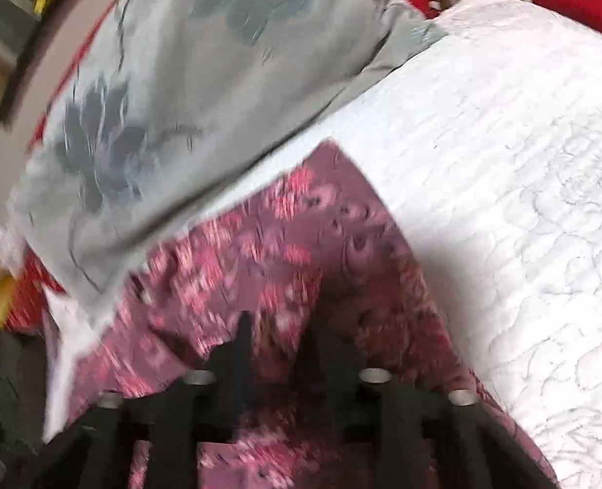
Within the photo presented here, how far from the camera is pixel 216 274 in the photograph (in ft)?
0.739

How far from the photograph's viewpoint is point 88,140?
0.875ft

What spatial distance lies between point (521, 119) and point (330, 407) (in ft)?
0.607

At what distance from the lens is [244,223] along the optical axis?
22.8 centimetres

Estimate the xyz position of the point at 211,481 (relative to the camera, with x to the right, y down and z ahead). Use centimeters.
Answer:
(-5.0, 14.3, 13.2)

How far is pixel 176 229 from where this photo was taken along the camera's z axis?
1.111 feet

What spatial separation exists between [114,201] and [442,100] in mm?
350

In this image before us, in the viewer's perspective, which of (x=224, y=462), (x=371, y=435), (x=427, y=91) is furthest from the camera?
(x=427, y=91)

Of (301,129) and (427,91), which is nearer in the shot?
(427,91)

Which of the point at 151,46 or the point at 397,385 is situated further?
the point at 151,46

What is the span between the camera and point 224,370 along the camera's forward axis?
8.3cm

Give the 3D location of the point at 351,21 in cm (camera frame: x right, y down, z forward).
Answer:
(5.0, -20.1, 21.5)

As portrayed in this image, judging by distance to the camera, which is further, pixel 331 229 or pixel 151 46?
pixel 151 46

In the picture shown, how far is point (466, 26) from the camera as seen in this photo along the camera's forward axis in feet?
0.664

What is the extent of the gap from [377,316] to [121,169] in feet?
0.992

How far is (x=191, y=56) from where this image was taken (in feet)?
0.739

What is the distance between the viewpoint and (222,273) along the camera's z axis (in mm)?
221

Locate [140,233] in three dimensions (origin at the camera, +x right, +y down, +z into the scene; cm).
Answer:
(-19.6, -1.3, 33.0)

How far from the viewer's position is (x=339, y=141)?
236 millimetres

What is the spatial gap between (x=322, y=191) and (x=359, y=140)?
0.194ft

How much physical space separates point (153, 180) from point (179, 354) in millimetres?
187

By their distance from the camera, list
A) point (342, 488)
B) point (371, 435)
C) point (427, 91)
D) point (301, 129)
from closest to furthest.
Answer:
1. point (371, 435)
2. point (342, 488)
3. point (427, 91)
4. point (301, 129)

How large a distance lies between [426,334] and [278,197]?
0.147 metres
